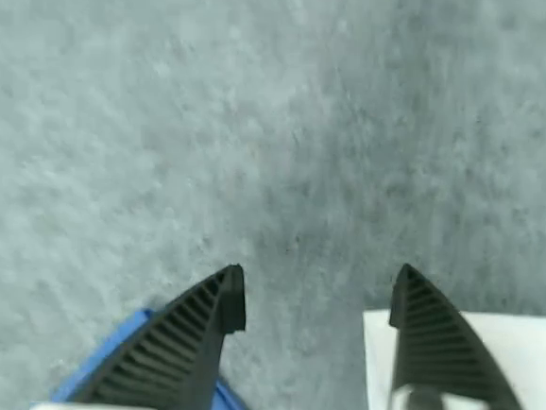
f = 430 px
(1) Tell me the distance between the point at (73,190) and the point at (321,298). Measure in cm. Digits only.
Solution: 10.2
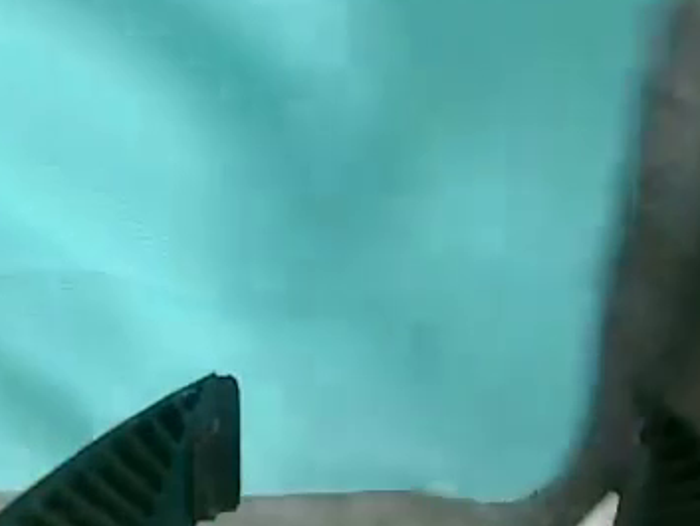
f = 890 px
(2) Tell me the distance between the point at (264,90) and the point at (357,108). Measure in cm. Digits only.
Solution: 1.6
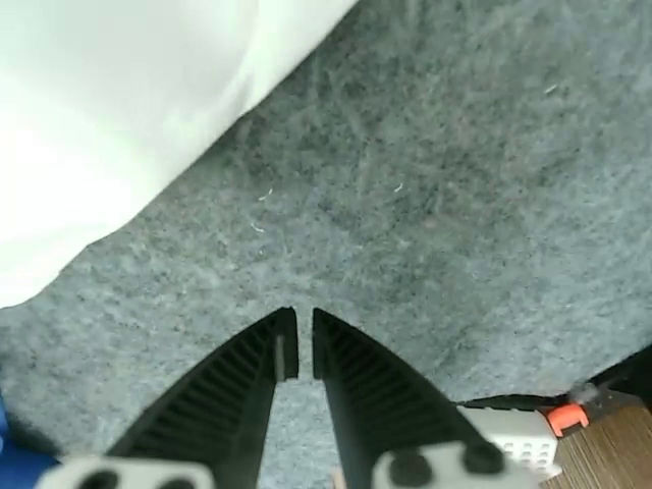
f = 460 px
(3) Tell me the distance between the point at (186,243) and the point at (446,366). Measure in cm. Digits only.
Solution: 12.6
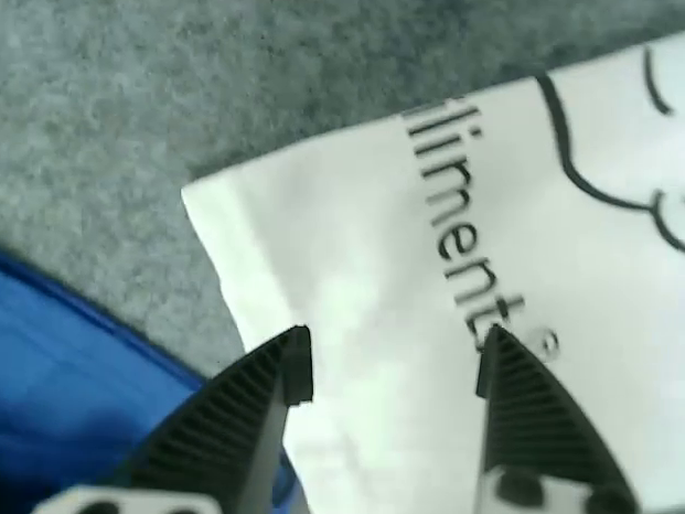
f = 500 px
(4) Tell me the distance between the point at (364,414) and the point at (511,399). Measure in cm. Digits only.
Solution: 7.9
